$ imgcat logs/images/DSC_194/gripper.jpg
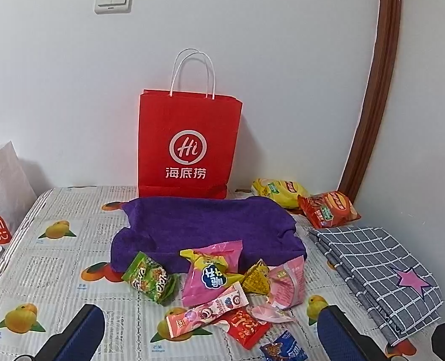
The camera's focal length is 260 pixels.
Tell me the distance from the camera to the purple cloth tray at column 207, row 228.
about 56.0 centimetres

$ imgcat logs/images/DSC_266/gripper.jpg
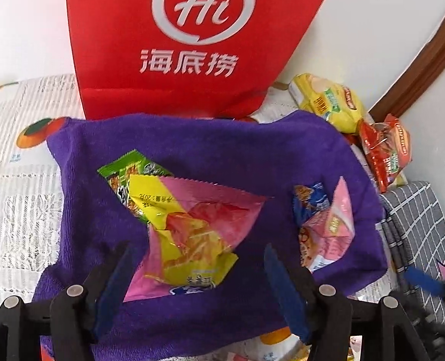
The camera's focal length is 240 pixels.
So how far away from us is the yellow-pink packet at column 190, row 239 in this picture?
about 14.1 centimetres

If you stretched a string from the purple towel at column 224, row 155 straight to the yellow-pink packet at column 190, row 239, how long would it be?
about 13.6 centimetres

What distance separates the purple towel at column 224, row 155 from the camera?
about 25.9 centimetres

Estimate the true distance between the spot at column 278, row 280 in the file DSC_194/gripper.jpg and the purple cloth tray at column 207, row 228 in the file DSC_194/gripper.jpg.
about 23.3 centimetres

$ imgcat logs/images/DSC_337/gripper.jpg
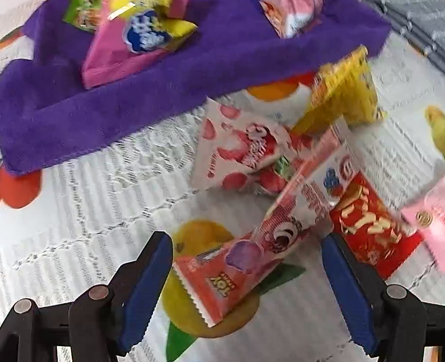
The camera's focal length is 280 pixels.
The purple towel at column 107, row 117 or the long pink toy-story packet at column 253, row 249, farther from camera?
the purple towel

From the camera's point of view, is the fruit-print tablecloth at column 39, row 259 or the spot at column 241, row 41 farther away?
the spot at column 241, row 41

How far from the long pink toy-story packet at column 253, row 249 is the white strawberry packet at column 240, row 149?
about 6.3 centimetres

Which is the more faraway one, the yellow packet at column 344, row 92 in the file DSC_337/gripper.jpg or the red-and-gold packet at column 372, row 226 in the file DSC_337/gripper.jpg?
the yellow packet

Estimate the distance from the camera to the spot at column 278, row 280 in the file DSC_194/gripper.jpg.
about 36.5 centimetres

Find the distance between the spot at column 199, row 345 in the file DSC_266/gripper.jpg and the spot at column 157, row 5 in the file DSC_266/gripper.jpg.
about 25.9 centimetres

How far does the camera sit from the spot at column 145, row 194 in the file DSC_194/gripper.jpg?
about 62.1 centimetres

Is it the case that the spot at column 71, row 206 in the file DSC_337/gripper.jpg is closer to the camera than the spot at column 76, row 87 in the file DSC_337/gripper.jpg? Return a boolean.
true

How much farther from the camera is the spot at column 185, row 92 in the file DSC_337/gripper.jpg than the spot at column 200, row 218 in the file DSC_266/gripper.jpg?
2.5 centimetres

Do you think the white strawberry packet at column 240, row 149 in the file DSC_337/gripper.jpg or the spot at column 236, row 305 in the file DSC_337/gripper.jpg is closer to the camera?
the spot at column 236, row 305 in the file DSC_337/gripper.jpg

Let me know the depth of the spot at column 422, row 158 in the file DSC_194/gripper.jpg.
about 58.3 centimetres

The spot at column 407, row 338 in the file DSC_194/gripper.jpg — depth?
about 32.3 centimetres

